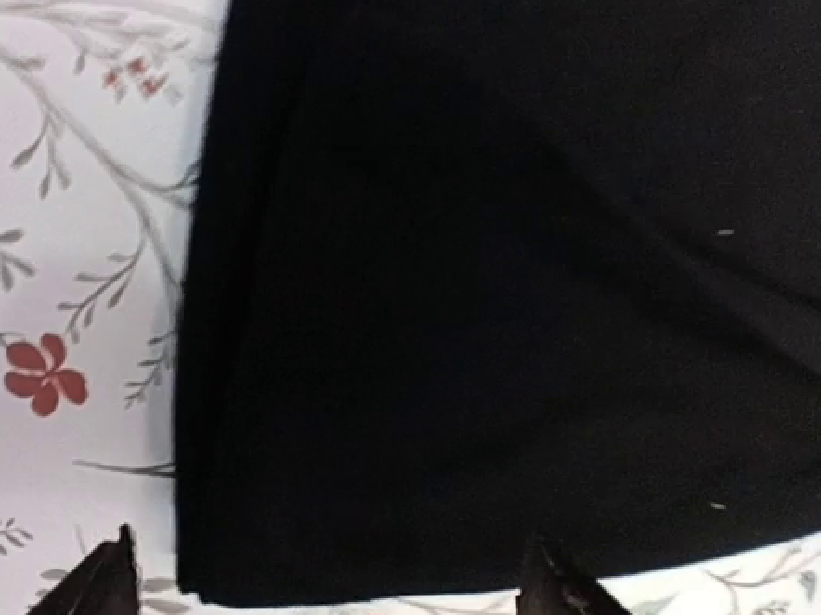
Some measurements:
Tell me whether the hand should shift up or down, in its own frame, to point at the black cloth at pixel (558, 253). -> It's up in the gripper's frame.
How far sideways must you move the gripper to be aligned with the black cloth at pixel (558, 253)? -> I'd say 5.8 cm to the right.
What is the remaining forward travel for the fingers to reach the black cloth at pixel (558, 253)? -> About 7.6 cm.
